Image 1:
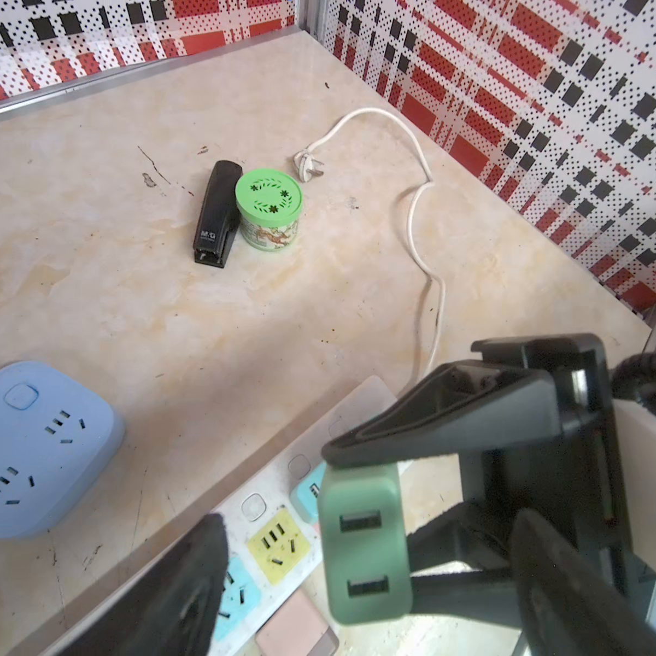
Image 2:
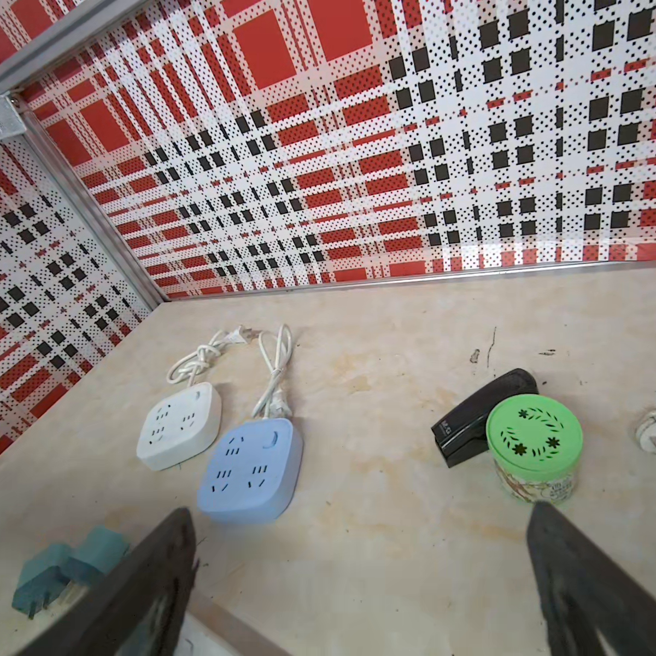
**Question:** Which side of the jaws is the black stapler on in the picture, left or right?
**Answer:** right

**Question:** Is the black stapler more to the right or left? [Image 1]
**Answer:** left

